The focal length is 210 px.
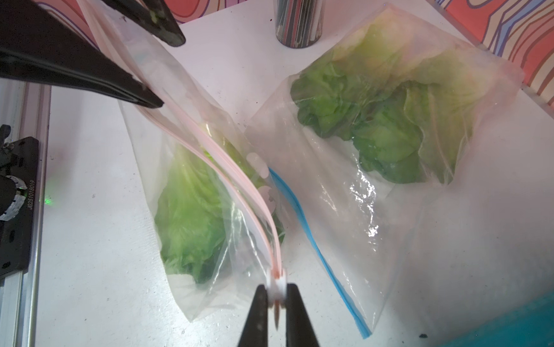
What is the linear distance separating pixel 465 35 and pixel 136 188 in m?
0.58

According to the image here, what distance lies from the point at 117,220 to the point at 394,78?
37.1cm

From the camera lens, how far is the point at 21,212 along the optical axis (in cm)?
28.8

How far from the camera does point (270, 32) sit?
404mm

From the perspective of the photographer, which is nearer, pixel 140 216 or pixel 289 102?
pixel 140 216

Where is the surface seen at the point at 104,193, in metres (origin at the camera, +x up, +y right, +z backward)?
(-0.026, -0.247, -0.303)

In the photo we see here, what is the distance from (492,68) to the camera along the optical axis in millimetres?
232

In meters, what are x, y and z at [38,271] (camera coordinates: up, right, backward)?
(-0.116, -0.306, -0.269)

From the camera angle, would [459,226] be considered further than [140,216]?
No

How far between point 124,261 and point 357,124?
32.3 centimetres

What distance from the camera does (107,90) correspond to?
101 millimetres

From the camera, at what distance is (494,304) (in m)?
0.22

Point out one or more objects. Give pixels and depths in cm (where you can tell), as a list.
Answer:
- white slider (276,283): 9.0 cm
- zip-top bag (184,83)

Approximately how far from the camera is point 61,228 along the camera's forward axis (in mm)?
288

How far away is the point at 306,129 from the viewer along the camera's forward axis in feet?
1.04

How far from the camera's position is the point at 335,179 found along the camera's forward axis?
0.28 m

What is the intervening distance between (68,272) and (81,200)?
0.295 feet

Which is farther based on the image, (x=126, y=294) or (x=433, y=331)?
(x=126, y=294)
